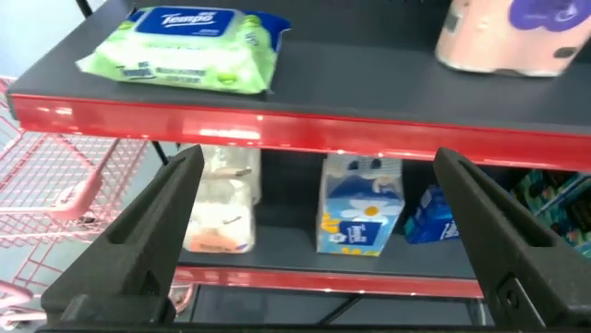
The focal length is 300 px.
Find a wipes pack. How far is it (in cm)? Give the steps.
Pixel: (186, 51)
Edge pixels: (106, 38), (277, 55)
Size in the image = √((277 - 106)² + (55 - 38)²) = 172 px
Actual size ≈ 17.9 cm
Distance = focal length × actual size / size in the image = 300 × 17.9 / 172 = 31.2 cm
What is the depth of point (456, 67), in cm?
37.3
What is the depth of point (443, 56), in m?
0.383
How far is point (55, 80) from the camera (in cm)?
33.4
